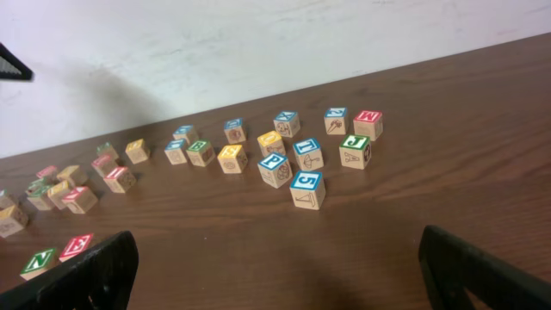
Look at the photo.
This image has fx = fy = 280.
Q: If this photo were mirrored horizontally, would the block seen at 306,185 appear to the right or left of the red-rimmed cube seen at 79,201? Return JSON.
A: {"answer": "left"}
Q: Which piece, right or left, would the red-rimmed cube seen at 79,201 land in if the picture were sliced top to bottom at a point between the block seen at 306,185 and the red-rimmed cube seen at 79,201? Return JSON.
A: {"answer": "left"}
